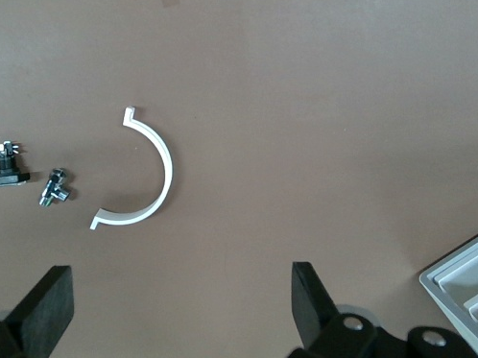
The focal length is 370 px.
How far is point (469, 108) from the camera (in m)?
0.527
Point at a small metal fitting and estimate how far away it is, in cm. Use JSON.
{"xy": [55, 187], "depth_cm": 55.8}
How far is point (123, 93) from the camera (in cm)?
54.3
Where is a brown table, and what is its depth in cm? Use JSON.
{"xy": [329, 41], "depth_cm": 52.0}
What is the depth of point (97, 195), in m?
0.570
